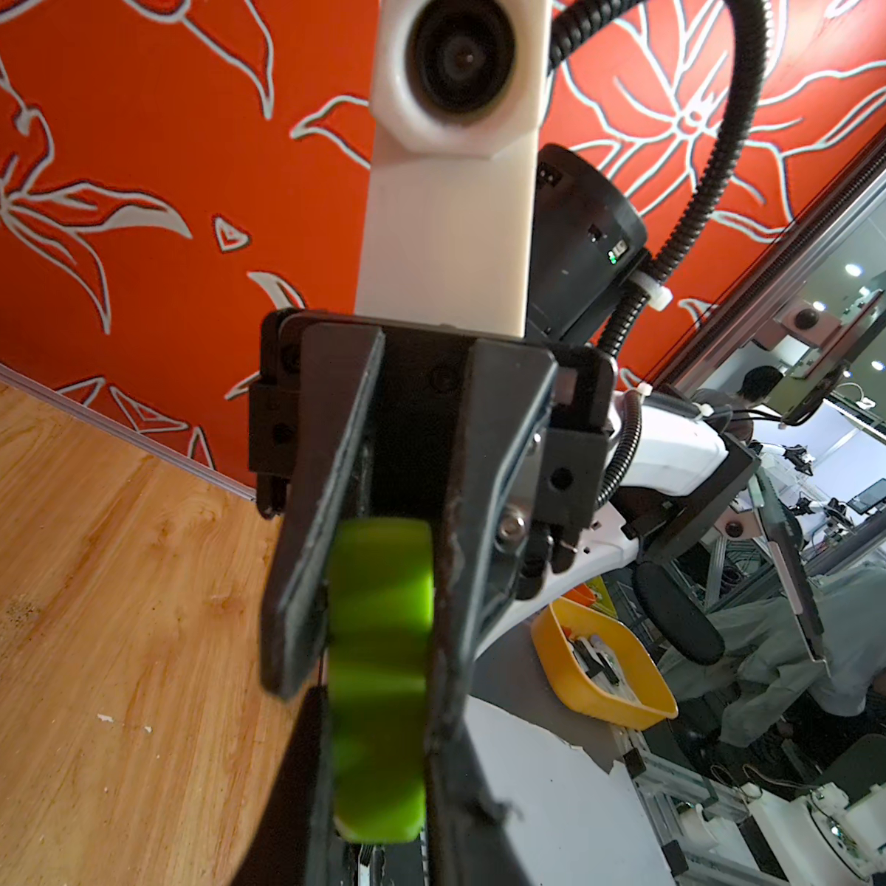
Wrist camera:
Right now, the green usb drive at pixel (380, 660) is 1.8 centimeters from the gripper tips.
